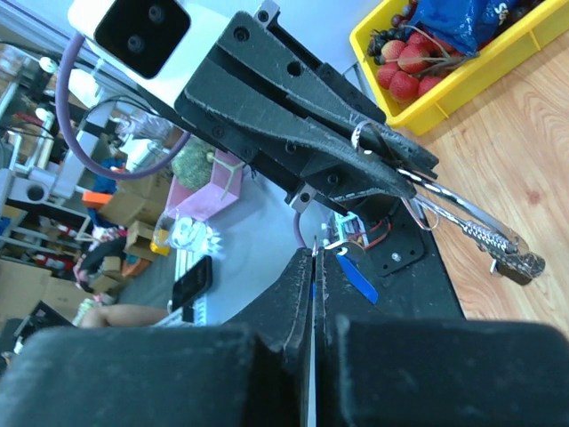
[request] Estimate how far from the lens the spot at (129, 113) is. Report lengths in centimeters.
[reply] 70.6 cm
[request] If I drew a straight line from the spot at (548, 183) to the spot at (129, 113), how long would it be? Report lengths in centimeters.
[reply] 66.2 cm
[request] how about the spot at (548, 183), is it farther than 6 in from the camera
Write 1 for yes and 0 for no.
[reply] 1
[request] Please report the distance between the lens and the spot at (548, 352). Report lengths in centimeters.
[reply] 3.1 cm
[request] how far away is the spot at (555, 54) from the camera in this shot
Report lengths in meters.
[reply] 0.412 m
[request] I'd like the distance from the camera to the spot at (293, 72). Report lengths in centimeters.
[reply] 18.7 cm
